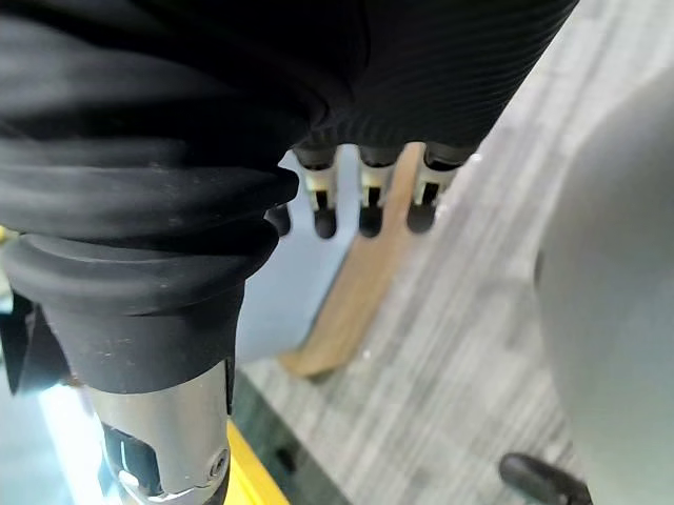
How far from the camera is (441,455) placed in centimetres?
57.6

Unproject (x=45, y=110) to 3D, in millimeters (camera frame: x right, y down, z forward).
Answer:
(-35, -19, 39)

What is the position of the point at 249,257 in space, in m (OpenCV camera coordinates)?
(-0.015, -0.002, 0.061)

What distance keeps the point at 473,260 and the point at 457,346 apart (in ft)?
0.512

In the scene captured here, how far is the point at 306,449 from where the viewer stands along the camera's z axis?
75.6 centimetres

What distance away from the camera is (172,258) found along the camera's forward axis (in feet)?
0.172

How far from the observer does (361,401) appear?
0.677 metres

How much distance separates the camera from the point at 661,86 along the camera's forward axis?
0.164 metres

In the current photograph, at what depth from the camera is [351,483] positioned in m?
0.688

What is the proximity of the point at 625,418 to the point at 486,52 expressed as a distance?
0.166m

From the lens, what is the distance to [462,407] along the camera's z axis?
1.830 ft

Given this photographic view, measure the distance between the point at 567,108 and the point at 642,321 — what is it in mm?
502

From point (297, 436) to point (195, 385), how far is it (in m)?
0.809

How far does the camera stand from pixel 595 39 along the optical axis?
46.8 centimetres

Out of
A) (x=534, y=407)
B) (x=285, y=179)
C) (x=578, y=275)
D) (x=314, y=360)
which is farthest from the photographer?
(x=314, y=360)

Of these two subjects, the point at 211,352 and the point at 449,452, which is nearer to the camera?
the point at 211,352

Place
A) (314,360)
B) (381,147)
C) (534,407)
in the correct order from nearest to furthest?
(381,147)
(534,407)
(314,360)

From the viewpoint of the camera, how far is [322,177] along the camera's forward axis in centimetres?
14.2

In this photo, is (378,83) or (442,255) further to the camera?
(442,255)

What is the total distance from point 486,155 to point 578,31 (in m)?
0.218

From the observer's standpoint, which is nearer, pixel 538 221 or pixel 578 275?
pixel 578 275

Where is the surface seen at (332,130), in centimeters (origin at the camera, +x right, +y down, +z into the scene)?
(0.1, -4.0, 9.4)

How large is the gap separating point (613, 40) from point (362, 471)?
2.871 ft
